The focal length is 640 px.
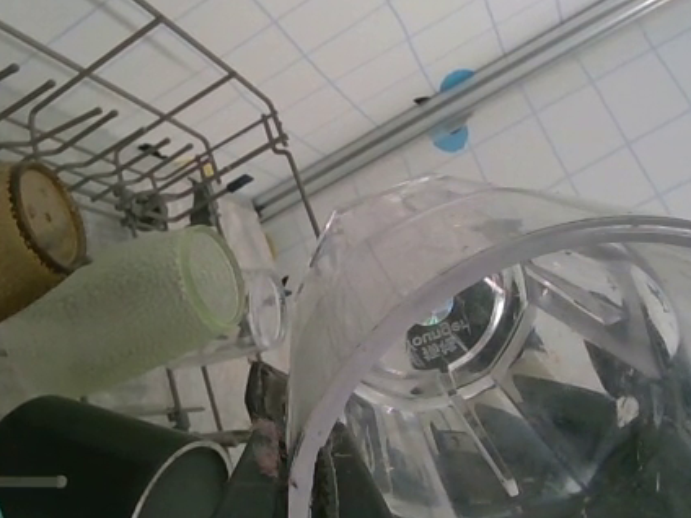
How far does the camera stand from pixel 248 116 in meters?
0.711

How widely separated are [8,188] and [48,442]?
0.118m

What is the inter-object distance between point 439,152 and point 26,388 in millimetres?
613

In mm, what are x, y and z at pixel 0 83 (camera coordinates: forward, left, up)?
(481, 275, 140)

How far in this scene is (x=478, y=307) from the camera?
170 millimetres

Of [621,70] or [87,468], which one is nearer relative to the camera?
[87,468]

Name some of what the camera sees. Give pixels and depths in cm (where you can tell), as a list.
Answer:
- pale green cup (121,307): 31.2 cm
- dark mug (96,496): 25.4 cm
- clear cup (536,380)

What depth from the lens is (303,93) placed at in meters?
0.710

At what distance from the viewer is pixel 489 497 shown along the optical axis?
147 mm

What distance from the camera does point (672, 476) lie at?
130 millimetres

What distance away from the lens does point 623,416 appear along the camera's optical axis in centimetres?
14.2

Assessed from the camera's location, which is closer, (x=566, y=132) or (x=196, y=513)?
(x=196, y=513)

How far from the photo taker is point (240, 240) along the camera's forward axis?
29.95 inches

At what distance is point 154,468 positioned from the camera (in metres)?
0.259

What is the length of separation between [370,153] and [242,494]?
804mm

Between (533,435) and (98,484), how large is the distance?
185 millimetres

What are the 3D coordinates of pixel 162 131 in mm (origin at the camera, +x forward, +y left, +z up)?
(662, 195, 136)

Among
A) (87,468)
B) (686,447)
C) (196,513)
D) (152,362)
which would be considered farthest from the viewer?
(152,362)
